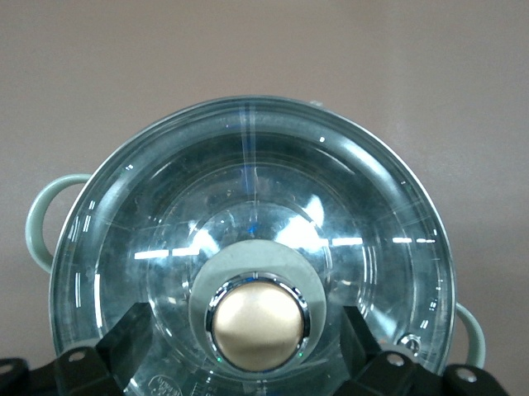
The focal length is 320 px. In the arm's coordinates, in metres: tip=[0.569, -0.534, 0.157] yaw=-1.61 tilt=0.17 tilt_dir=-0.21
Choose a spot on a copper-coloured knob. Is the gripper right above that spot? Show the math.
Copper-coloured knob: at (257, 324)
Where the gripper would land: (246, 322)
Error right in the picture ≈ 0.006 m
Error up in the picture ≈ 0.010 m
Picture right, in the arm's axes = (cos(yaw), sin(yaw)) = (cos(-1.61), sin(-1.61)) = (-0.039, -0.999)
Picture up, in the arm's axes = (-sin(yaw), cos(yaw)) = (0.999, -0.039)
Move = error right * picture right + error up * picture up = 0.006 * (-0.039, -0.999) + 0.010 * (0.999, -0.039) = (0.010, -0.006) m
Target = tip + move = (0.569, -0.534) + (0.010, -0.006) = (0.579, -0.540) m
Length of the move = sqrt(0.010^2 + (-0.006)^2) = 0.012 m
Lined up (within 0.02 m)? 0.012 < 0.02, so yes
